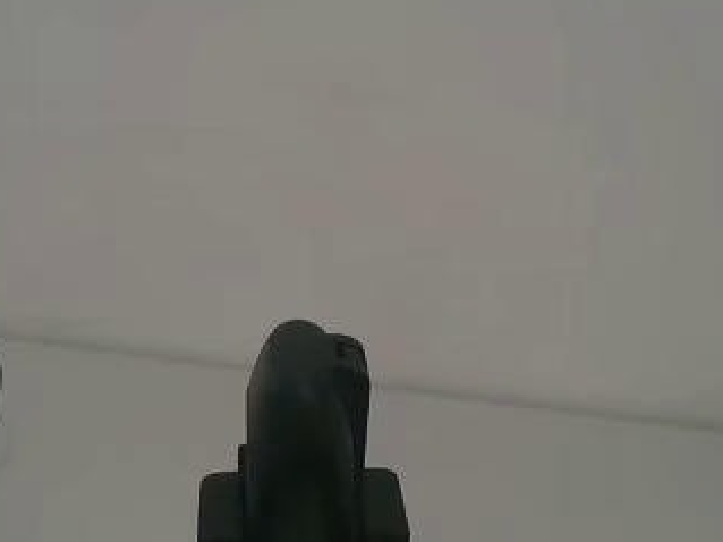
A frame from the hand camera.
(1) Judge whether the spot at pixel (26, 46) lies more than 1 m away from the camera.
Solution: no
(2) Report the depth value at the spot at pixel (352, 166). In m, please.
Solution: 0.517 m
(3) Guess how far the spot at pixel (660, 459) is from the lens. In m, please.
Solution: 0.489 m
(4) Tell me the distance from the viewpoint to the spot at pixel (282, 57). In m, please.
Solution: 0.499 m
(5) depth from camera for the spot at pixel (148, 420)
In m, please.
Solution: 0.489 m
